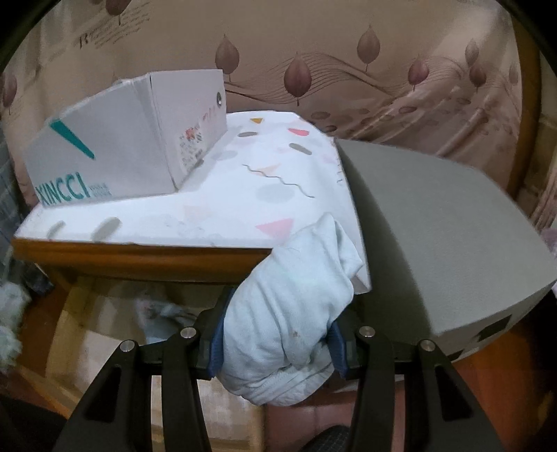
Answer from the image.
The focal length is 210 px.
(1) Find the depth of pixel column 337, row 147.
Solution: 38.1 centimetres.
(2) What's the z-distance of pixel column 191, row 102 from the camera?
Solution: 18.7 centimetres.
(3) pixel column 394, row 88 further from lens than pixel column 310, row 354
Solution: Yes.
(4) For this image, determine the depth of pixel column 422, row 291.
Solution: 14.1 centimetres.
(5) Straight-line distance, pixel column 125, row 295 to pixel column 394, row 88?
Solution: 72.3 centimetres.
